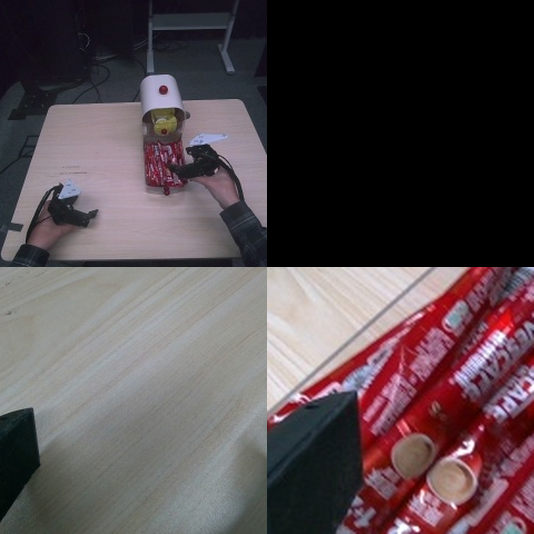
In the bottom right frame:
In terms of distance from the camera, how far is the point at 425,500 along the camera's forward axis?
0.138m

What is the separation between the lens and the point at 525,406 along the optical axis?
5.54 inches

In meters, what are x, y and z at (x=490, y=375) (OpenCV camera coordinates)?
(0.030, -0.008, 0.137)

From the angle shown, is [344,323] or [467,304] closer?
[467,304]

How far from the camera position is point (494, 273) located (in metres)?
0.165

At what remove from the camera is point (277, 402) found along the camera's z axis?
10.18 inches

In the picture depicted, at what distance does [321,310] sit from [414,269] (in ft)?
0.225

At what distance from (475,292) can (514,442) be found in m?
0.062

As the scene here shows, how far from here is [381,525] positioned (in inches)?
5.50

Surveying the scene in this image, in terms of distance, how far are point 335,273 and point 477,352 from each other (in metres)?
0.207

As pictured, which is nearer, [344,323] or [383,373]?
[383,373]

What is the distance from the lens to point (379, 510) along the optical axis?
0.133 m

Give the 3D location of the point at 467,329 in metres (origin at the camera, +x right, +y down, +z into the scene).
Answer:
(0.026, -0.028, 0.162)

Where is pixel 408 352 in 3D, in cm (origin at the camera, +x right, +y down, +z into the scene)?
(0.3, -1.8, 15.7)

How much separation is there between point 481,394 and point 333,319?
0.566 ft

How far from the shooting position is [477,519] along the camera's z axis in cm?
12.2

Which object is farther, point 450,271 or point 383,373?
point 450,271

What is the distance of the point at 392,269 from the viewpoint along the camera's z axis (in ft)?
0.993

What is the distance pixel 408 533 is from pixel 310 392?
0.063 m

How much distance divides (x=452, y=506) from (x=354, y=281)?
0.697ft

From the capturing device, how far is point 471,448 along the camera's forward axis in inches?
5.47
